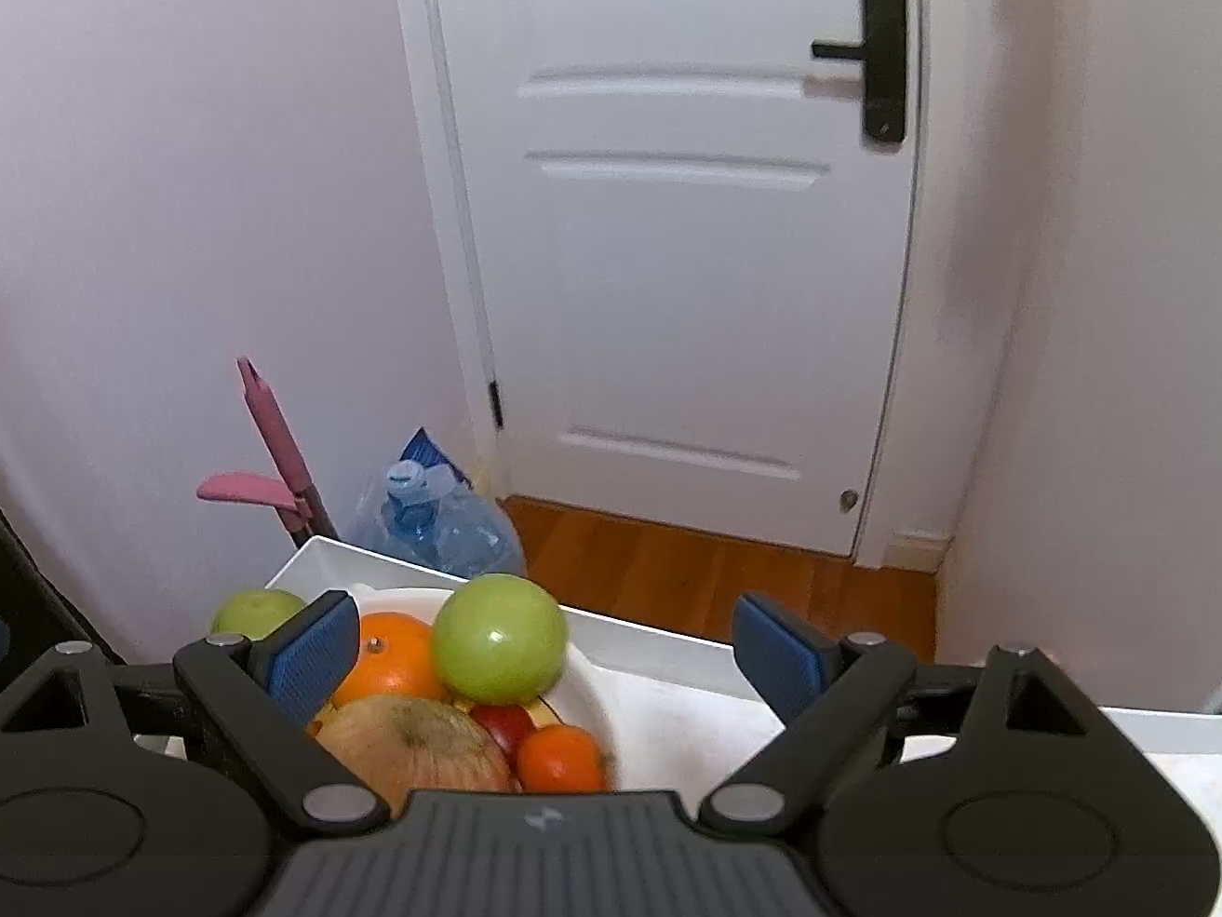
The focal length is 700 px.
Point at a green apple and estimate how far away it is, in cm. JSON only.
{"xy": [497, 636], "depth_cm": 26.1}
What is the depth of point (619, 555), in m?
1.444
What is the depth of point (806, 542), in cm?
134.7
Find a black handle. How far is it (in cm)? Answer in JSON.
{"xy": [880, 51], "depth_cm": 76.2}
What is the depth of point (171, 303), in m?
0.749
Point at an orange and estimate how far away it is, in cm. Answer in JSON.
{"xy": [559, 758], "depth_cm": 23.9}
